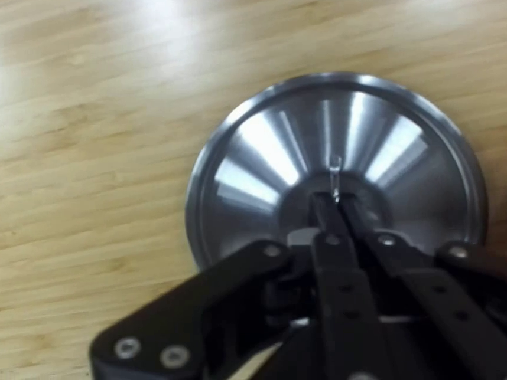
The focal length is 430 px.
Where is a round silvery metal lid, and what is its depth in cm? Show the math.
Position in the image: (342, 122)
Opposite edges: (191, 175), (474, 156)
Span in pixels = sqrt((474 - 191)^2 + (175 - 156)^2) = 284 px
Real span: about 11.2 cm
Distance = focal length * real span / span in pixels = 430 * 11.2 / 284 = 17.0 cm
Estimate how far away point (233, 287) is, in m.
0.10
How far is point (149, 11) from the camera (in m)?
0.17
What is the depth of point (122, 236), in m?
0.20
